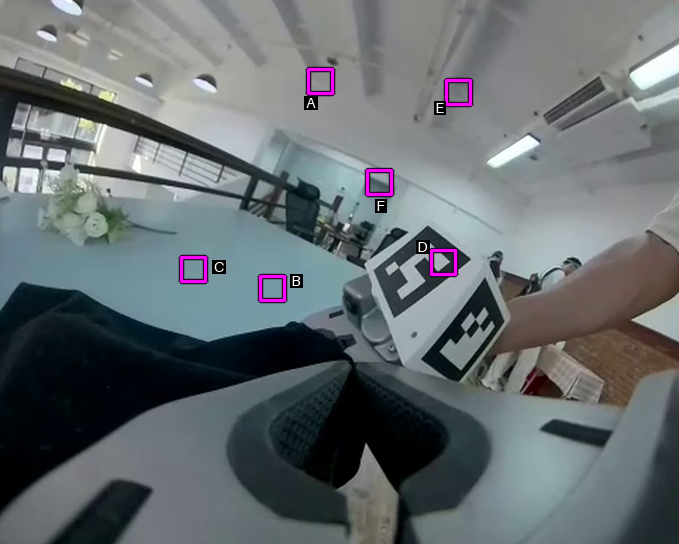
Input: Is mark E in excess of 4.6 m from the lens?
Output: nope
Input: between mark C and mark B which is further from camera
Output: mark B
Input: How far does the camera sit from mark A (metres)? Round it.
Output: 3.8 m
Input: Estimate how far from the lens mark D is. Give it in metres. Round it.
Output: 0.1 m
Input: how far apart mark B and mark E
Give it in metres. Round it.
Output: 3.9 m
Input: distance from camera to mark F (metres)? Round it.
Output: 5.3 m
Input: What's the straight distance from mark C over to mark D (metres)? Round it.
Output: 0.4 m
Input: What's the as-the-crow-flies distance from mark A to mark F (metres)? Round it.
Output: 2.9 m
